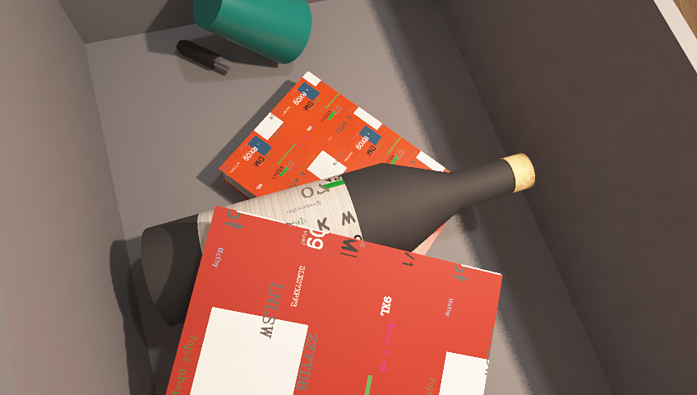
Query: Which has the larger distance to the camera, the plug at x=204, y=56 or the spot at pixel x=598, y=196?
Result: The plug at x=204, y=56
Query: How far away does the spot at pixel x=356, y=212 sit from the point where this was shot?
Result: Approx. 347 mm
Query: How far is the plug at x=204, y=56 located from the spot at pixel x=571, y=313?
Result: Approx. 429 mm
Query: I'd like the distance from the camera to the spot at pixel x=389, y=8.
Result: Approx. 539 mm
